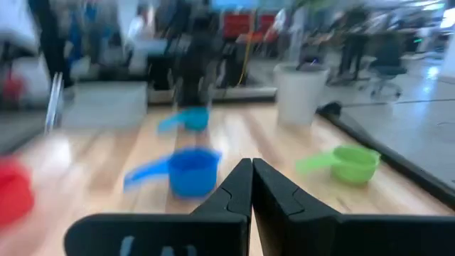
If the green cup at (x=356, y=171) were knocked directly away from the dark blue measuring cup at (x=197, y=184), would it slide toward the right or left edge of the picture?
right
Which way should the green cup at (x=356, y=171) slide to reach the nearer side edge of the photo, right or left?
right
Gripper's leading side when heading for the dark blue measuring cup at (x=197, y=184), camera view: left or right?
left
